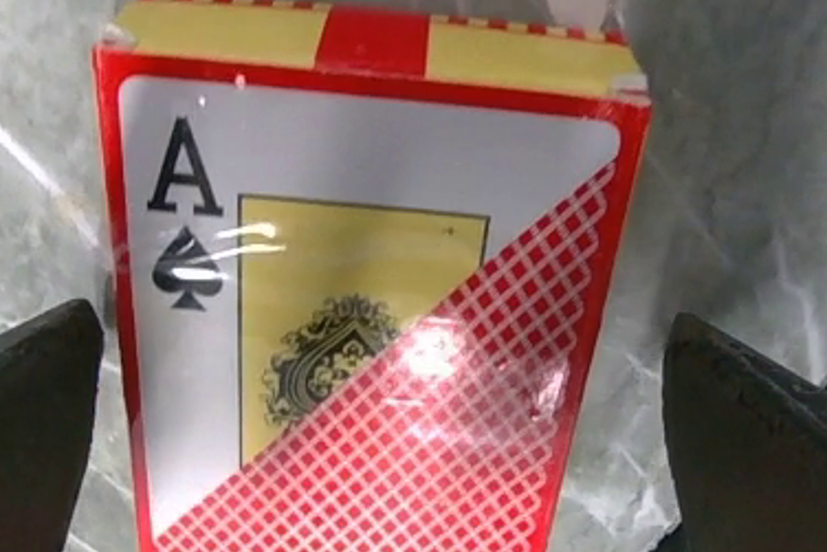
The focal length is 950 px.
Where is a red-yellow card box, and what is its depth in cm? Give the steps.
Position in the image: (372, 159)
Edge pixels: (117, 275), (601, 319)
Apparent size = √((601 − 117)² + (319 − 275)²) = 486 px
Real size ≈ 6.4 cm
Depth = focal length × real size ÷ apparent size = 950 × 6.4 ÷ 486 = 12.5 cm
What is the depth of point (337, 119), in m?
0.11
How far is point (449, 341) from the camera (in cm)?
12.8
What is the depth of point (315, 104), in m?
0.11
